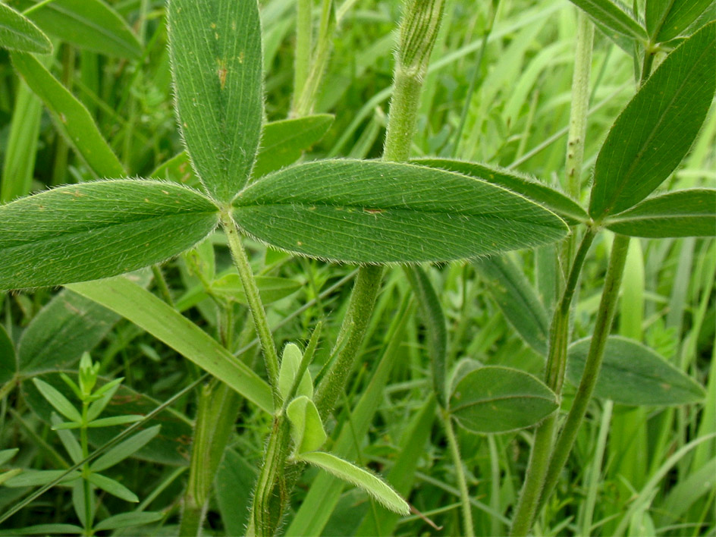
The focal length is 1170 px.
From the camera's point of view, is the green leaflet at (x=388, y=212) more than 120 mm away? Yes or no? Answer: yes
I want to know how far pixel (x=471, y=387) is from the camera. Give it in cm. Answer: Estimated at 22.1 cm.
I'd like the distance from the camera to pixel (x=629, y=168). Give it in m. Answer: 0.188 m or so.
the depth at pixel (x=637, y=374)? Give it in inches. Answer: It's 9.0 in away.
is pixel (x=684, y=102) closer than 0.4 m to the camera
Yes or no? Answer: yes
